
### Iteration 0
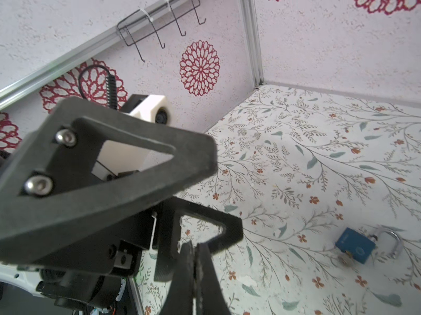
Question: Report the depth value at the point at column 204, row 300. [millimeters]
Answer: roughly 61 millimetres

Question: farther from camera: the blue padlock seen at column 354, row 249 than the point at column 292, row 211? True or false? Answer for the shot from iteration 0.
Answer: false


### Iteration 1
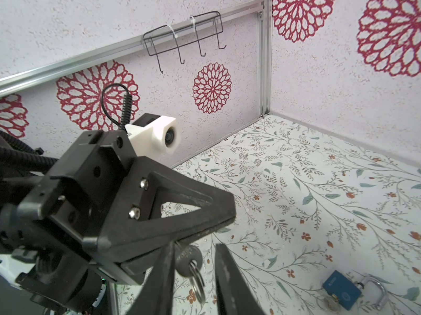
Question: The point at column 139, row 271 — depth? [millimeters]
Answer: roughly 110 millimetres


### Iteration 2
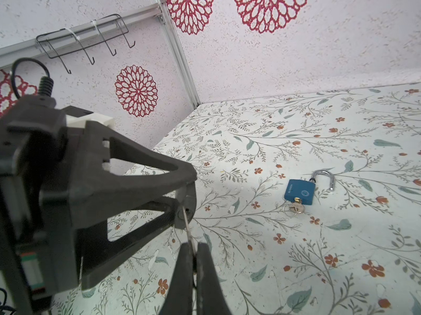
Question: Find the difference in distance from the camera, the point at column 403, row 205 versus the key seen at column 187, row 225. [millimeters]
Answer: roughly 114 millimetres

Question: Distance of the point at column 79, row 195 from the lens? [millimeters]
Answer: roughly 67 millimetres

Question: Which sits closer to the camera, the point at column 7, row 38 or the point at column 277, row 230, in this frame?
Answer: the point at column 277, row 230

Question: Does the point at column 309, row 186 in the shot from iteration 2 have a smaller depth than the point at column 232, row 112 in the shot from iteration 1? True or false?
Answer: true

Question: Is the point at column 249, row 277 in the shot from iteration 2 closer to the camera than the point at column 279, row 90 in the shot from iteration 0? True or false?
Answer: true

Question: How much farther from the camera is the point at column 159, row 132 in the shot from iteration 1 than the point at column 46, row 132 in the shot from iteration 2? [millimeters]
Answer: 109 millimetres

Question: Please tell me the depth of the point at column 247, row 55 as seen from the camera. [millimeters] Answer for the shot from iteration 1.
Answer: roughly 680 millimetres

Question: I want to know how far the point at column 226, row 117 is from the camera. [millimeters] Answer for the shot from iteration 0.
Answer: roughly 665 millimetres

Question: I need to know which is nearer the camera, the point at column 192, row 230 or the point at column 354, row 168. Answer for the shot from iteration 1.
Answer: the point at column 192, row 230

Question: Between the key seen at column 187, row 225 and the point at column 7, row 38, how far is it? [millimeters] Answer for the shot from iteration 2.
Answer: roughly 586 millimetres

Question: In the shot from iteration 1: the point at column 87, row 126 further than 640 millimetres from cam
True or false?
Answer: false

